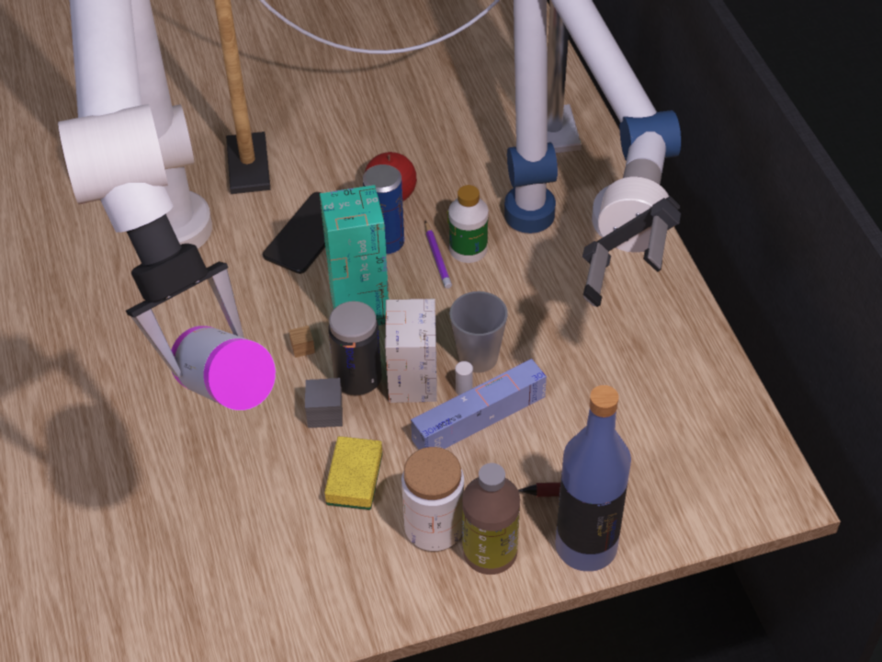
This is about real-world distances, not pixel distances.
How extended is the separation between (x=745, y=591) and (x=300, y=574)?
106.1 centimetres

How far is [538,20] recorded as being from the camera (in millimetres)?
1899

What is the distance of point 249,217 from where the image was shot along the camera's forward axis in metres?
2.145

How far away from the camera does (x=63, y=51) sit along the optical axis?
2.386 m

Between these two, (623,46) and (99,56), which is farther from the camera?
(623,46)

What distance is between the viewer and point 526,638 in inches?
98.59

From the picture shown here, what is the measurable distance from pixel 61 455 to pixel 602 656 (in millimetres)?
1040

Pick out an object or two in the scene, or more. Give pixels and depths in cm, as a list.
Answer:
- cup [479,321]: 196.1 cm

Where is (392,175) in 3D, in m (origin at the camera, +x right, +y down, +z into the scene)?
(-0.066, -0.212, 2.007)

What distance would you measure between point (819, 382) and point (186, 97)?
3.476 ft

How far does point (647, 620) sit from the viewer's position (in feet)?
8.277

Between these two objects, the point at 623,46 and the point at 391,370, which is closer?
the point at 391,370

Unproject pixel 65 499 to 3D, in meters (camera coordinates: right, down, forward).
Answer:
(-0.470, 0.211, 1.842)

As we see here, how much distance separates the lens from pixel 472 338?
1889mm

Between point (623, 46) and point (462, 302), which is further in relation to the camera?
point (623, 46)

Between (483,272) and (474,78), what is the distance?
0.409 metres

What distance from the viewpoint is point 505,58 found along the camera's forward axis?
7.742ft

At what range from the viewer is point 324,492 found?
1812 millimetres
